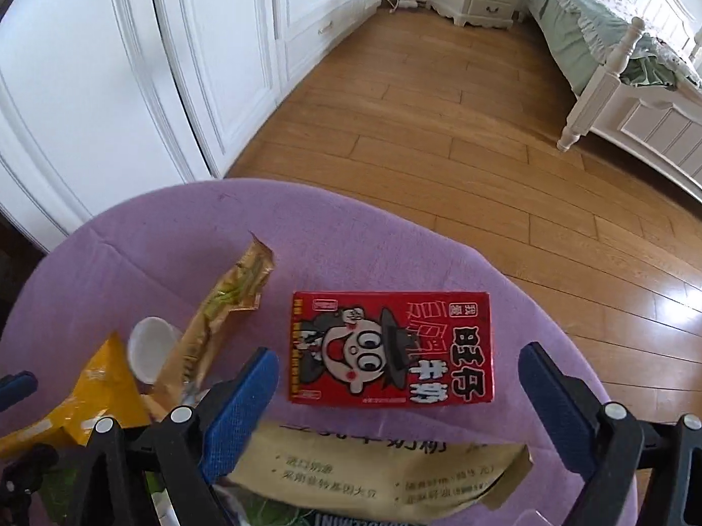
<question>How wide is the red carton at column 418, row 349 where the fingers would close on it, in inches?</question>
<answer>2 inches</answer>
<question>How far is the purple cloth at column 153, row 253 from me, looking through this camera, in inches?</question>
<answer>6 inches</answer>
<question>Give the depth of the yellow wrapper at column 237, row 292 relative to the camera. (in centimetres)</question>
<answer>14 centimetres</answer>
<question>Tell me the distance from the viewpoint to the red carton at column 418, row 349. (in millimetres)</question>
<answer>123 millimetres</answer>
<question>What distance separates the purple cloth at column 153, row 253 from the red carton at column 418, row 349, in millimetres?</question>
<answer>167 millimetres</answer>
